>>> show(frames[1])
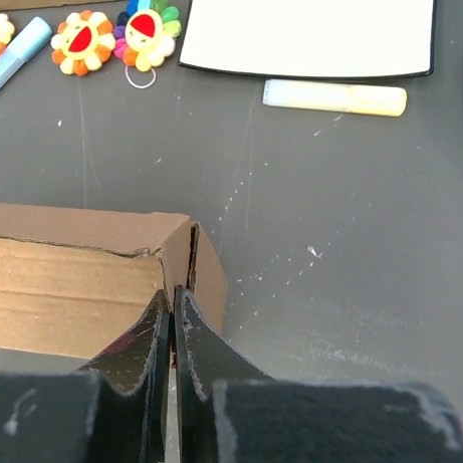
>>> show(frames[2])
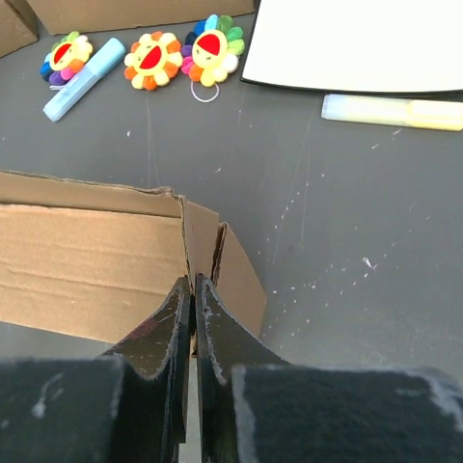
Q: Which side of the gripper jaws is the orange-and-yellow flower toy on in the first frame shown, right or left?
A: left
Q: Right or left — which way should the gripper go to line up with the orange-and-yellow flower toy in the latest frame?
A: left
